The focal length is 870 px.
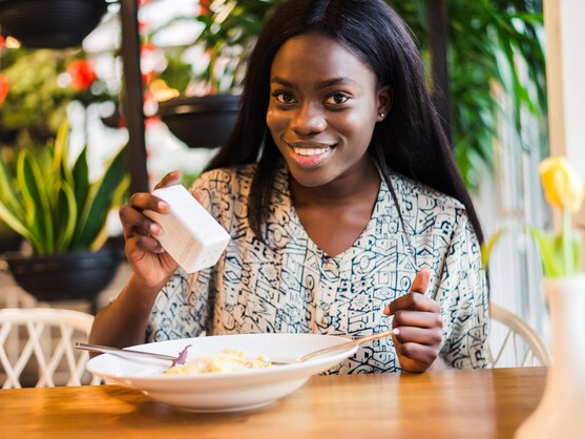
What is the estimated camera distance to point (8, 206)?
8.58ft

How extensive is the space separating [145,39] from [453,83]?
3.69 feet

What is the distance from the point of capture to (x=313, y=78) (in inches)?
58.7

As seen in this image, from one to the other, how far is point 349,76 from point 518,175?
2349 millimetres

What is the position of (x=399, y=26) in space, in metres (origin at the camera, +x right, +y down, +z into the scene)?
(0.20, -0.37, 1.65)

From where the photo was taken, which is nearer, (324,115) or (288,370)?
(288,370)

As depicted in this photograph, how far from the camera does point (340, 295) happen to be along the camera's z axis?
158 centimetres

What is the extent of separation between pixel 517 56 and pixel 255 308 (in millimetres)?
2027

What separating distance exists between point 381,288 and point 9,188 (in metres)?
1.46

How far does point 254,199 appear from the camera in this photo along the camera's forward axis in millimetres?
1687

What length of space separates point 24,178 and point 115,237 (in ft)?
1.11

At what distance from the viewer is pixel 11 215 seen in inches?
102

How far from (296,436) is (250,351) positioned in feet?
1.10

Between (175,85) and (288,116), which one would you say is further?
(175,85)

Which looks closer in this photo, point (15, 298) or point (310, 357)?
point (310, 357)

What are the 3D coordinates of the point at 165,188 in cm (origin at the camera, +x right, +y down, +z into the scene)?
(-17, -4, 115)

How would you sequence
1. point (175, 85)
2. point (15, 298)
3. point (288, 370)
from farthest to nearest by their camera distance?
point (15, 298)
point (175, 85)
point (288, 370)

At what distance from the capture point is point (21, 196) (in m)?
2.65

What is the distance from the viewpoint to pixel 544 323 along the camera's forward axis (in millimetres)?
3339

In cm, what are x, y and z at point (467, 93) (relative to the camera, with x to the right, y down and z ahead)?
(63, -45, 315)

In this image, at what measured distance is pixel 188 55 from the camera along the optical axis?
3.11 meters

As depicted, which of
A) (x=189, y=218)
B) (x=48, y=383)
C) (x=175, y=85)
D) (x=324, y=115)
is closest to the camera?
(x=189, y=218)

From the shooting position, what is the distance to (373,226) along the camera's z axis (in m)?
1.65
